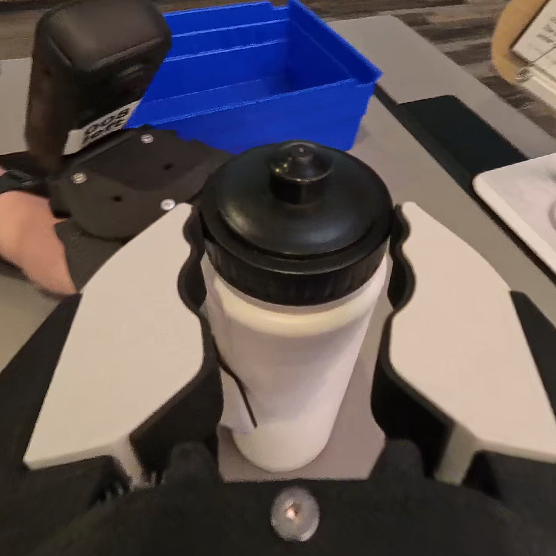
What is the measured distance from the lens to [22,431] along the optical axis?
6.9 cm

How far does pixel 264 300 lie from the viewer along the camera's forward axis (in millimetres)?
133

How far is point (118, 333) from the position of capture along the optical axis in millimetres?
84

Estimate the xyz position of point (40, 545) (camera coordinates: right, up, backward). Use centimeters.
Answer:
(-2.9, -3.2, -5.7)

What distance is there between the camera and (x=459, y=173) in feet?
1.512

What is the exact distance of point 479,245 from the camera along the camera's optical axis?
39.8 centimetres

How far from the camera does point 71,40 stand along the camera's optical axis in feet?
0.420

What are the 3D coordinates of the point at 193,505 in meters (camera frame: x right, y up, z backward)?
(-0.010, -0.027, -0.056)

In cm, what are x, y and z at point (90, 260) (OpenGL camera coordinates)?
(-8.2, 1.0, -18.8)

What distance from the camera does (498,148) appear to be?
489mm

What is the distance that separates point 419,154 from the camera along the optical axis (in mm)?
479

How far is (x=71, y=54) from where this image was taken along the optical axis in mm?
129
